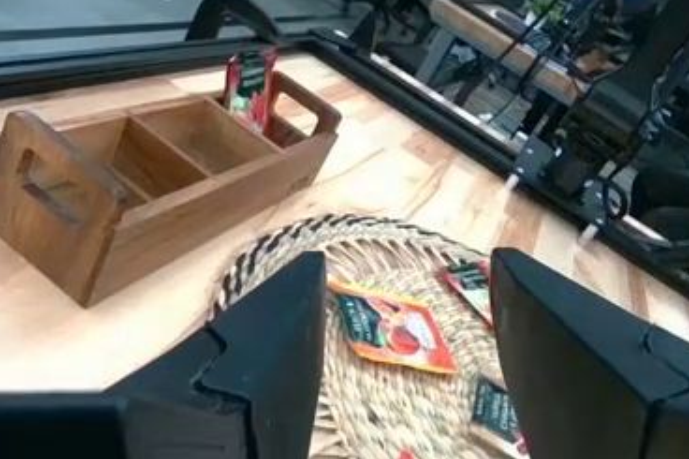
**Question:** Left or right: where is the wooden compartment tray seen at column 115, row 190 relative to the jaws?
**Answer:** Left.

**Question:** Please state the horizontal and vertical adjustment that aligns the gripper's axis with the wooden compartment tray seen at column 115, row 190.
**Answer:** Left: 0.115m, down: 0.039m.

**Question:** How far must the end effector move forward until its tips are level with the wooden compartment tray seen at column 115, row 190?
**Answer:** Roughly 0.146m.

